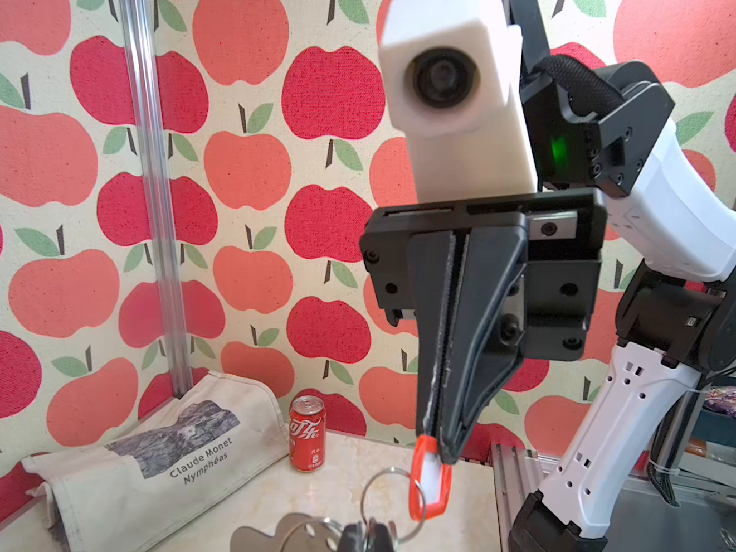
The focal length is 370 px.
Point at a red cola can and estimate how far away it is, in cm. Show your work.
Position in the image: (306, 434)
Opposite edges: (306, 471), (308, 395)
Size in the image = sqrt((308 - 306)^2 + (471 - 395)^2) = 76 px
True size: about 12.6 cm
Distance = focal length * true size / size in the image = 370 * 12.6 / 76 = 61.3 cm
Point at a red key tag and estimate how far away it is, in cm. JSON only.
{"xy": [430, 487], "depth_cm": 11.2}
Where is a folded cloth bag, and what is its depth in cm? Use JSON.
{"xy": [160, 458], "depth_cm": 57.0}
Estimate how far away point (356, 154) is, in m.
0.666
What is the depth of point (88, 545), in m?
0.470
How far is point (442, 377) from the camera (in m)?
0.126
